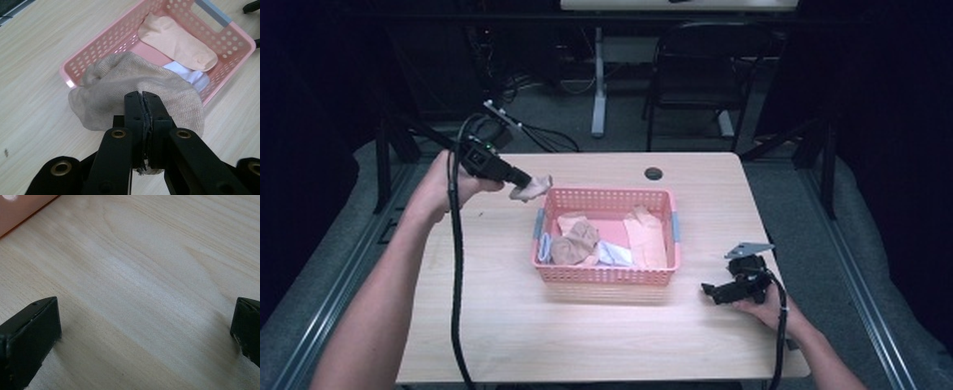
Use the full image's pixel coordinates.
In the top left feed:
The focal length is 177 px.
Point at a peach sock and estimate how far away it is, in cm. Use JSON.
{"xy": [178, 40], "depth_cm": 39.6}
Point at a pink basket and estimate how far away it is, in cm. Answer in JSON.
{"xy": [75, 64], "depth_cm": 30.9}
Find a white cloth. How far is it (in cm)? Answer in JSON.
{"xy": [190, 74], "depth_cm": 35.4}
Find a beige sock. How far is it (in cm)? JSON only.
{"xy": [131, 89], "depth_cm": 13.2}
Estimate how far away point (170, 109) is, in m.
0.126
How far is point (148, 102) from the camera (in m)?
0.098
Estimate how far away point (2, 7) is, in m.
1.084
